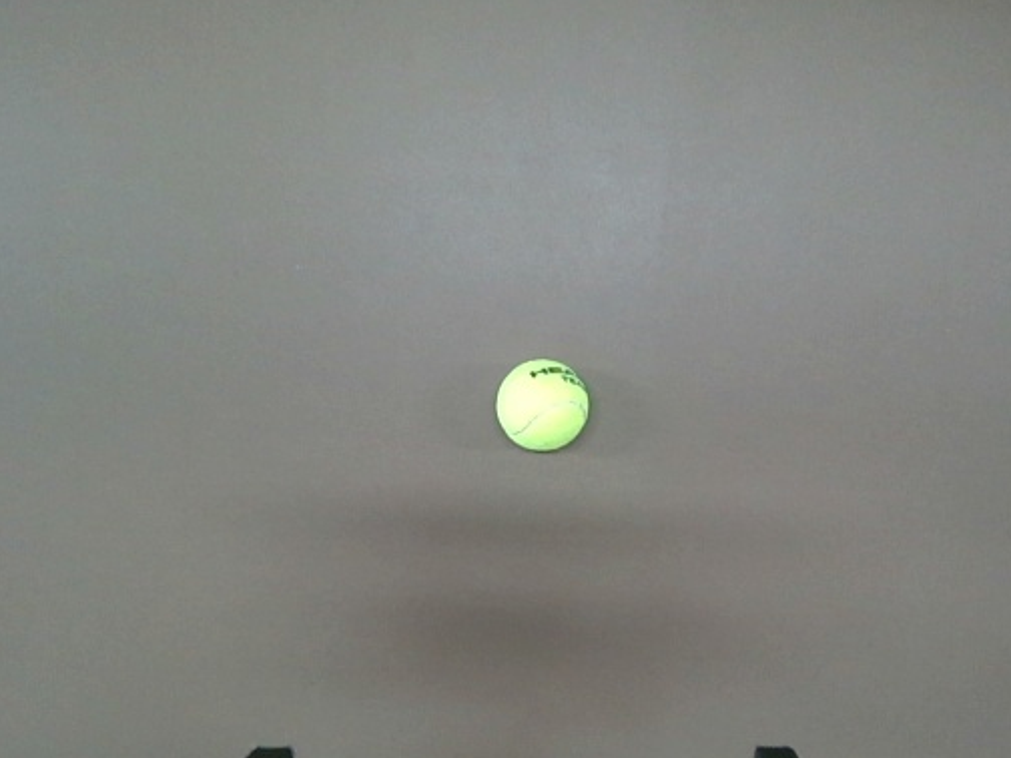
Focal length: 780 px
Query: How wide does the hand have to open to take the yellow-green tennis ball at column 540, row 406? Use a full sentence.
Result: The width across the yellow-green tennis ball at column 540, row 406 works out to 7 cm.
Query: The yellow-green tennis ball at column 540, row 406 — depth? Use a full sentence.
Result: The yellow-green tennis ball at column 540, row 406 sits 54 cm from the camera.
